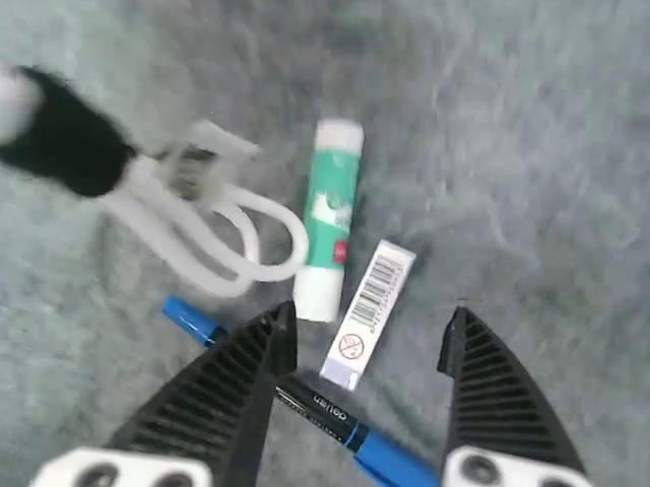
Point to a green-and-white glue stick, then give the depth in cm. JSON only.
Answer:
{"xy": [328, 218], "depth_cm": 18.1}

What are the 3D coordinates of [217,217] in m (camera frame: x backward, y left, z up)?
(-0.202, 0.051, 0.012)

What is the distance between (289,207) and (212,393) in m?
0.115

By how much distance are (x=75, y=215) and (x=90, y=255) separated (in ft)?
0.066

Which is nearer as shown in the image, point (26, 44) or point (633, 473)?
point (633, 473)

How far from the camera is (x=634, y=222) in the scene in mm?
182

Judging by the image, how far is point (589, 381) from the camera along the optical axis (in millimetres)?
181

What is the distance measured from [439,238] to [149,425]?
0.448ft

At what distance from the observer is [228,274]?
0.195m

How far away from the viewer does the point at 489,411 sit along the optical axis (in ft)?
0.298

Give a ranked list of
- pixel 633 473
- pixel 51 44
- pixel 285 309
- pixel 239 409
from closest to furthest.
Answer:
1. pixel 239 409
2. pixel 285 309
3. pixel 633 473
4. pixel 51 44

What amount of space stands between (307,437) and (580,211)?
0.476ft

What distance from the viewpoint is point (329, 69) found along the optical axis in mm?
202

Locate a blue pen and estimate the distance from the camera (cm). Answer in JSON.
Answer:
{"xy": [336, 426], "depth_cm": 18.3}

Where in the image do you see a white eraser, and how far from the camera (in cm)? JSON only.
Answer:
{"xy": [367, 315], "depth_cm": 17.9}

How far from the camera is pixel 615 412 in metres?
0.179

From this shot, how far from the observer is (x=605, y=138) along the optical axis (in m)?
0.186

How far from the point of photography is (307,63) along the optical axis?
20.3 centimetres

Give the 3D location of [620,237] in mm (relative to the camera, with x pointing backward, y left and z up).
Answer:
(-182, -113, 2)
